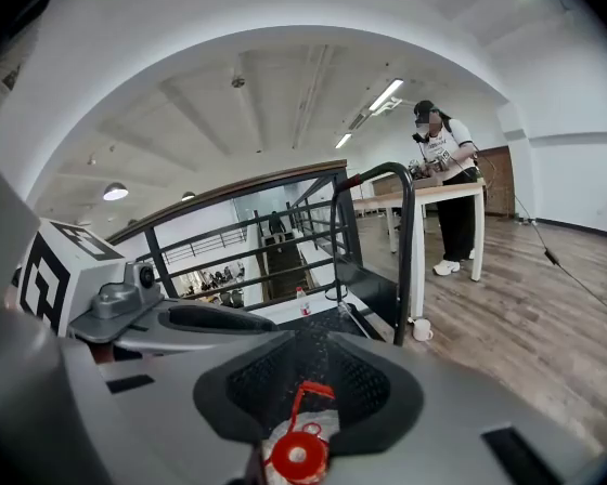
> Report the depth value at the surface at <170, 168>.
Around 4822 mm.
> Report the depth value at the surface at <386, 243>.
Around 2557 mm.
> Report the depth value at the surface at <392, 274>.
Around 1478 mm.
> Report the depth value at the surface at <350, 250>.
Around 1051 mm.
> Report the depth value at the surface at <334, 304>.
Around 1079 mm.
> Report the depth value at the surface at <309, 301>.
Around 1195 mm.
